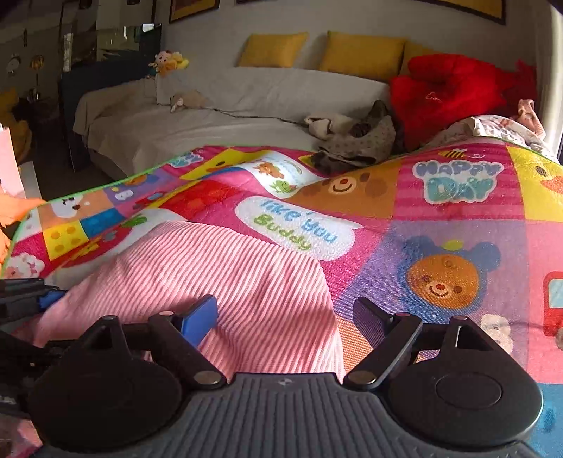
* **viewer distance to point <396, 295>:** 9.3 in
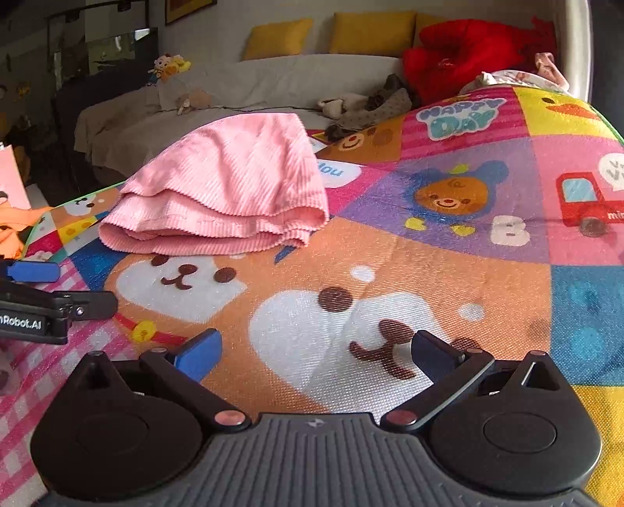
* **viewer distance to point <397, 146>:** 15.7 in
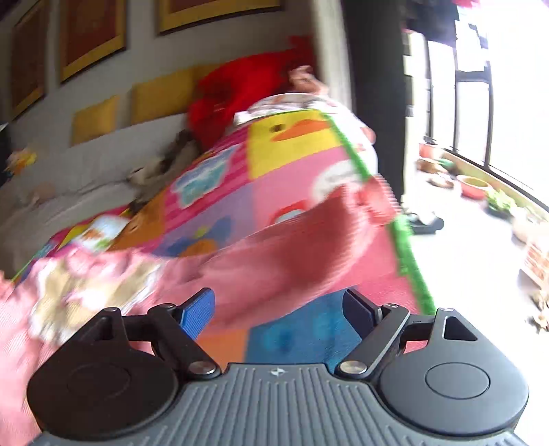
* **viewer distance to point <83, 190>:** 44.7 in
